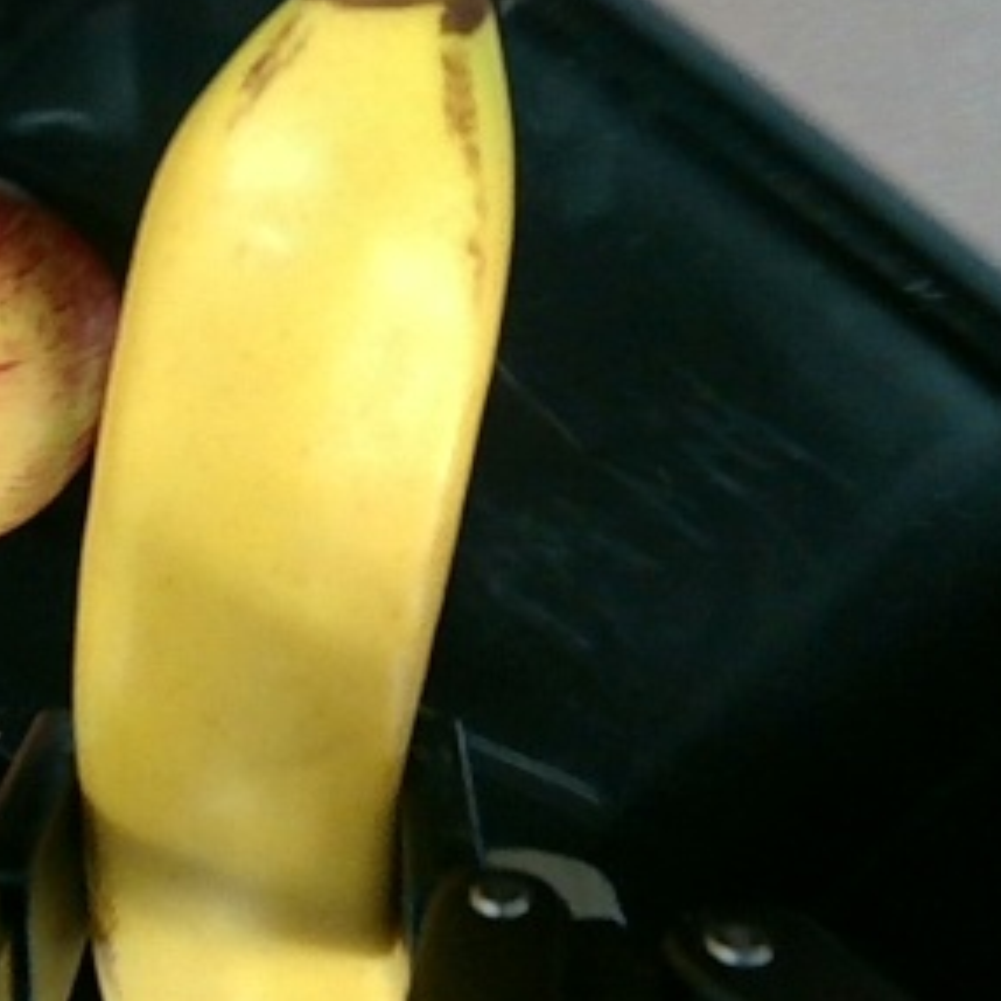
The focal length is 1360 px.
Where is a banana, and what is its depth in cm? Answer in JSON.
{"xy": [313, 295], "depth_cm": 13.0}
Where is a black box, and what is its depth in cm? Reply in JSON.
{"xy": [866, 614], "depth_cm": 29.9}
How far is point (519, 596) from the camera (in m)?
0.31
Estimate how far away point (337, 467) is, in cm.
13.2
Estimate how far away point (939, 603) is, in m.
0.30
